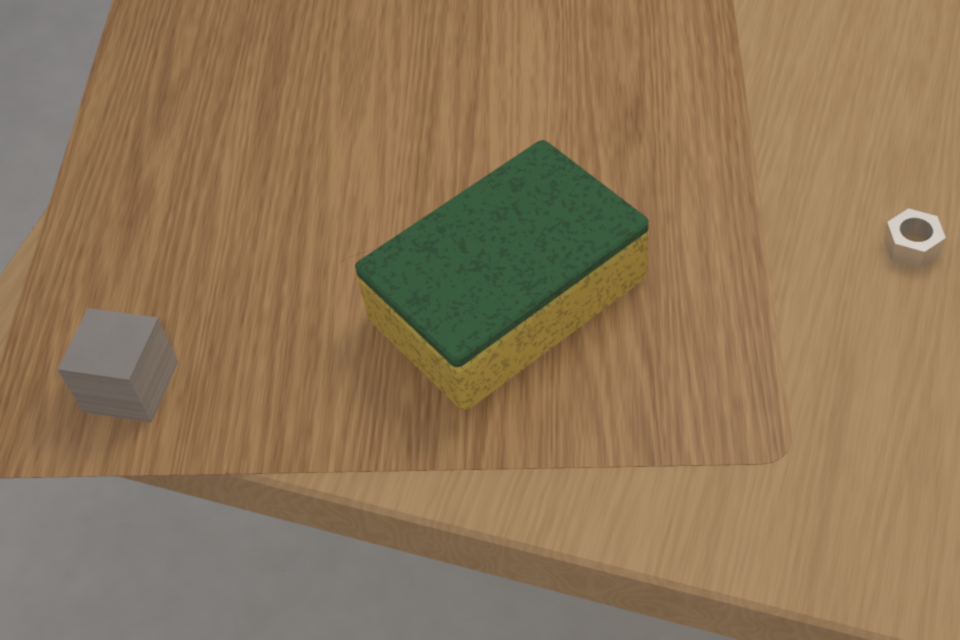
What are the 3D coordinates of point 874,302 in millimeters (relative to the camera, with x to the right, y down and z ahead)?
(150, -7, 492)

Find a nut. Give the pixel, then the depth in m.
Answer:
[918, 228], 0.507 m

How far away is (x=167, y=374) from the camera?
0.495 meters

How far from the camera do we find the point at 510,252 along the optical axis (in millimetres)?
478

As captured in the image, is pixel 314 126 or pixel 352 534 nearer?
pixel 352 534

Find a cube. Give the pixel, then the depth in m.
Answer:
(119, 365), 0.469 m

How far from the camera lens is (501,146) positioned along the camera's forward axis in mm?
559

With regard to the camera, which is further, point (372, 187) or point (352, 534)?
point (372, 187)

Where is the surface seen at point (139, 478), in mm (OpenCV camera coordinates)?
(-131, 61, 502)

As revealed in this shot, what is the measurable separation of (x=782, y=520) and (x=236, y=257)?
242 millimetres

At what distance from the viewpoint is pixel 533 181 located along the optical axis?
498 mm

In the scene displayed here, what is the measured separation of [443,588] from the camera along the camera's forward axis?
3.890 feet

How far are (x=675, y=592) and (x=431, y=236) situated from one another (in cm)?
15.7

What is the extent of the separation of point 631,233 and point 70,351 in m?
0.210

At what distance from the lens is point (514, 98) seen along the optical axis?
0.577 metres

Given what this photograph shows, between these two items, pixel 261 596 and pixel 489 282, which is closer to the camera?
pixel 489 282

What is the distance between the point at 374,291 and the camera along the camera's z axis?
47.8cm

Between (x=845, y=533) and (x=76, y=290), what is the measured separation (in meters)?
0.314

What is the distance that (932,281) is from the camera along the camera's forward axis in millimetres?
496
